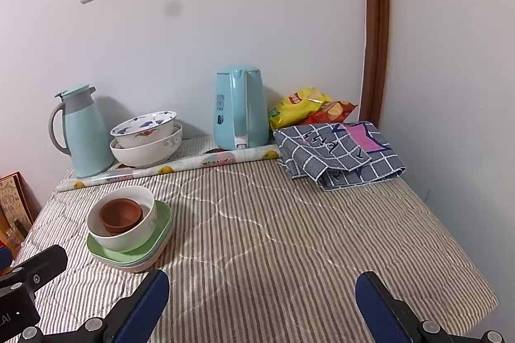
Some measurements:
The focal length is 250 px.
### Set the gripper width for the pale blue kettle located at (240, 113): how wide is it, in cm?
I'd put it at 12.3cm.

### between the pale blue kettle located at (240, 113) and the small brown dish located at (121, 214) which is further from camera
The pale blue kettle is further.

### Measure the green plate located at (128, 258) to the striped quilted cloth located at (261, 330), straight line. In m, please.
I'd say 0.225m.

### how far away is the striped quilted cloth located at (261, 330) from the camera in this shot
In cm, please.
28.5cm from the camera.

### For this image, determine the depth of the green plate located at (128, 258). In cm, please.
It's roughly 34.5cm from the lens.

